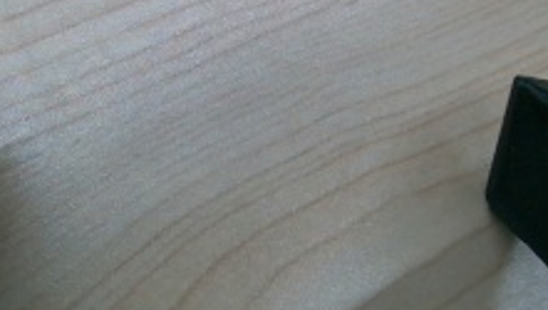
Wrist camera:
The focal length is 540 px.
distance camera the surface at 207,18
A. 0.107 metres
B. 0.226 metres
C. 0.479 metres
A.
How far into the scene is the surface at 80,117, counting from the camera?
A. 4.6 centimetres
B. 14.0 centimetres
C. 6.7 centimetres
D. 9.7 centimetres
D.
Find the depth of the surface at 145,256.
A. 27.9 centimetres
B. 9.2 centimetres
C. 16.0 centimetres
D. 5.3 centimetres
B.
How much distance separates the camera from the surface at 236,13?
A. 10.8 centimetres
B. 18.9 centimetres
A.
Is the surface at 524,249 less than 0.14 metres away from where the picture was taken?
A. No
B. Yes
B.
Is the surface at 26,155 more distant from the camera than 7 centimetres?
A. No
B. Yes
B.
